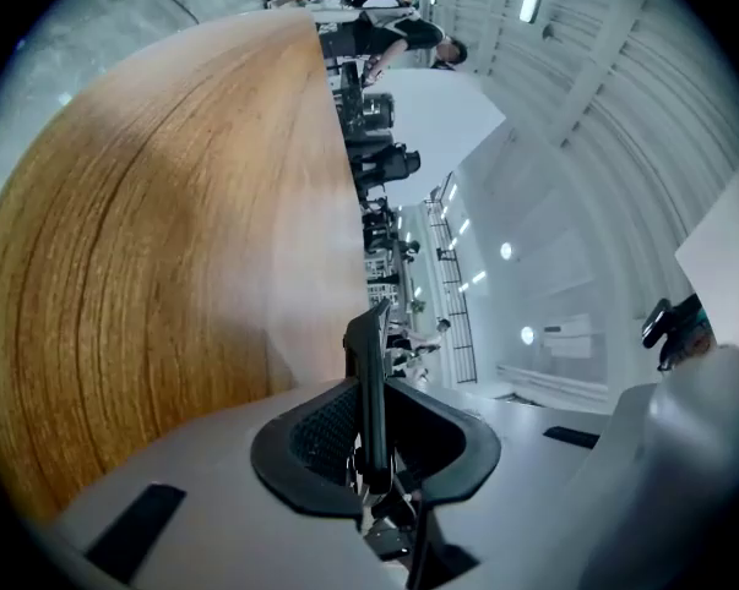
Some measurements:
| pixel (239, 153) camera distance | 0.10 m |
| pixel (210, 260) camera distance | 0.08 m |
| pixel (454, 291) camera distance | 6.50 m |
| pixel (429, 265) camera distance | 6.63 m |
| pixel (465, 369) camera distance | 5.95 m |
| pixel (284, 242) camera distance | 0.17 m |
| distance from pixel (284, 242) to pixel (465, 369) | 7.26 m |
